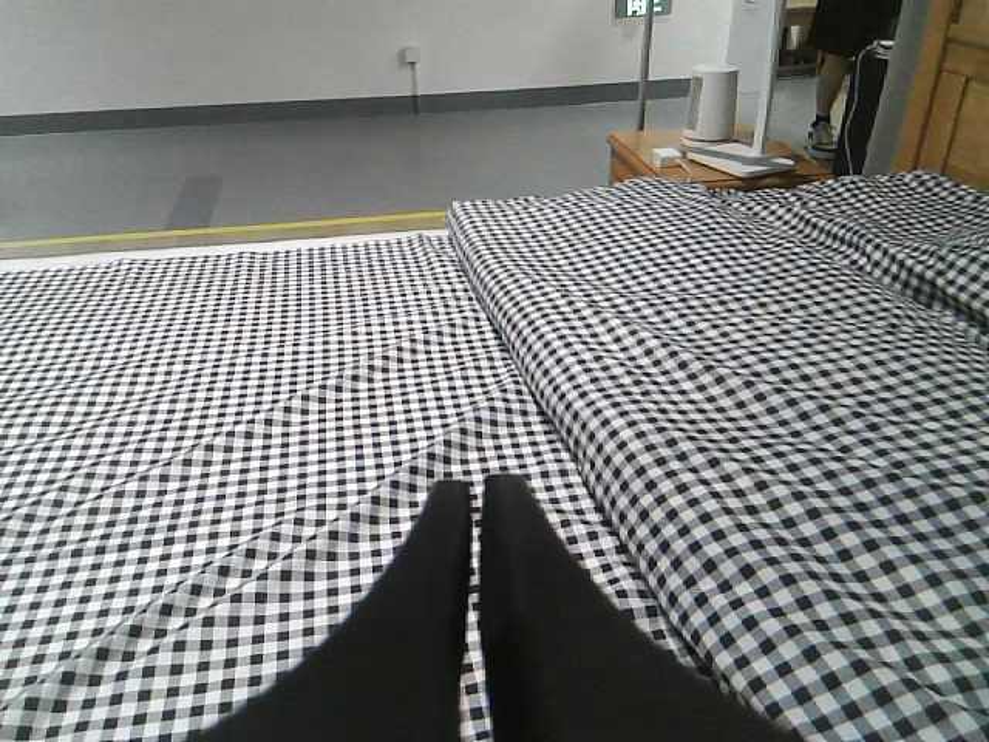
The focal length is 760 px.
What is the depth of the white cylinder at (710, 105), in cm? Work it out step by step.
True size ≈ 18.1 cm
Edge pixels: (708, 141), (714, 66)
Size in the image = √((714 - 708)² + (141 - 66)²) = 75 px
Distance = focal length × true size / size in the image = 760 × 18.1 / 75 = 183.4 cm
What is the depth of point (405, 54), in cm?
466.8
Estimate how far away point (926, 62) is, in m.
1.561
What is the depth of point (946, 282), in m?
1.057
